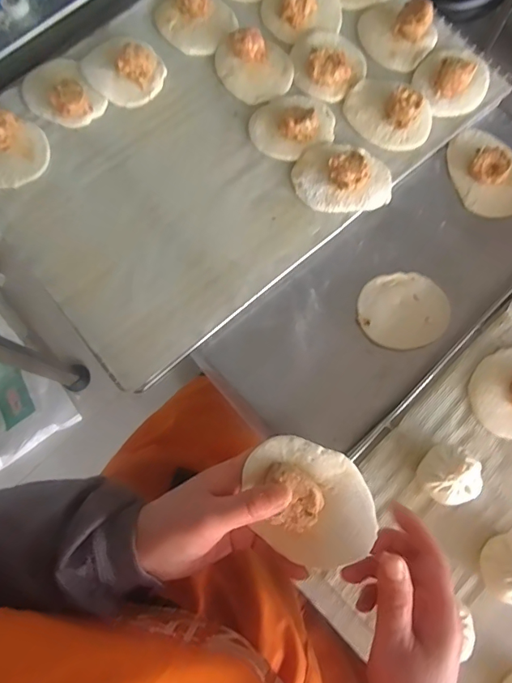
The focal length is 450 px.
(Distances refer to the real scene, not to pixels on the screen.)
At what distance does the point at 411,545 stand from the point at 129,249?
1.349 feet

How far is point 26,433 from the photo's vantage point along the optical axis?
4.019ft

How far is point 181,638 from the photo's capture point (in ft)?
0.973

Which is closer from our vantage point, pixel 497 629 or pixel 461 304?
pixel 497 629

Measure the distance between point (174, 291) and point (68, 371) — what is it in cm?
85.8

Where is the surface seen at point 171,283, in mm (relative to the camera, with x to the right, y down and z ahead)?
(-96, -65, 519)

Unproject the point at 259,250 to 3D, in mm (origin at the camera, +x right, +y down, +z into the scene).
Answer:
(4, -103, 516)

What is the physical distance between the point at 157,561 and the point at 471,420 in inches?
13.03

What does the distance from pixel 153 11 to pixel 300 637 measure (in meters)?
0.731

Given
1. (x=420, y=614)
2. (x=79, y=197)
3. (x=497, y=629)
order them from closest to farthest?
1. (x=420, y=614)
2. (x=497, y=629)
3. (x=79, y=197)

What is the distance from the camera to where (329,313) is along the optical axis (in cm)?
51.8

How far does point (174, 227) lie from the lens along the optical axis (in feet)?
1.728

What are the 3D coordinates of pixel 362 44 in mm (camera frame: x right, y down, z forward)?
(133, -369, 570)

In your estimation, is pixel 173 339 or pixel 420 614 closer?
pixel 420 614

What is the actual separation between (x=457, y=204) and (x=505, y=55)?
1.659 metres

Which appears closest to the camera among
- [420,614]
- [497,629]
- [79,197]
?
[420,614]

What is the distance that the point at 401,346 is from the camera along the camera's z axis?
50.9 cm

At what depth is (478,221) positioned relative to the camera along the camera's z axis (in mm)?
547

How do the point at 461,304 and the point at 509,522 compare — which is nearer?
the point at 509,522

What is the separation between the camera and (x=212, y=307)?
507 mm

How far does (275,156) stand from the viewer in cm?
53.6

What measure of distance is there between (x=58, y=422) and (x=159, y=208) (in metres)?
0.902

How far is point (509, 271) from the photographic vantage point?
21.21 inches
